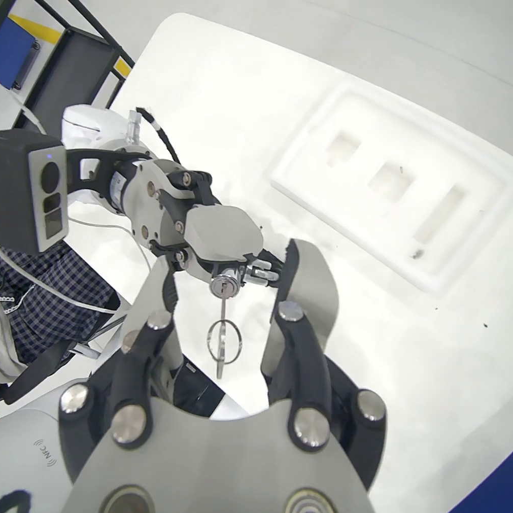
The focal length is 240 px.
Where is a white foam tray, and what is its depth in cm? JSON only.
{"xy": [419, 276], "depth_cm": 33.9}
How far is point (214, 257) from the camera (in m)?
0.148
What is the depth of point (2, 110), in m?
1.597
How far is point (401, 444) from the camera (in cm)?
36.3
